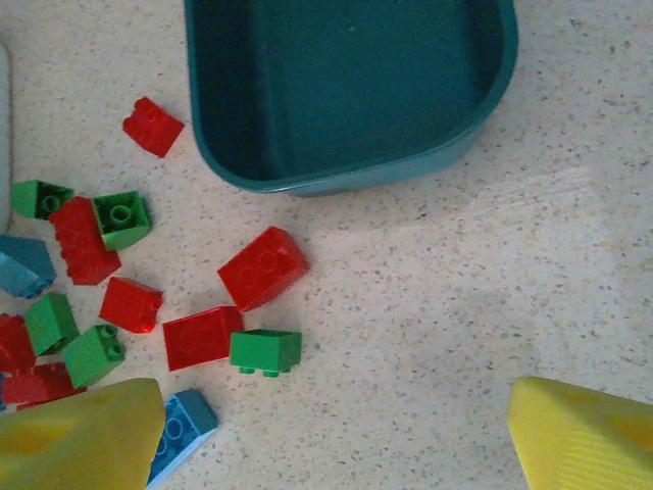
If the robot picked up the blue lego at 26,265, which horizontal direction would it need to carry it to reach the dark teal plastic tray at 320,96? right
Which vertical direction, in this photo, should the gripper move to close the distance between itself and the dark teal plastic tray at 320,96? up
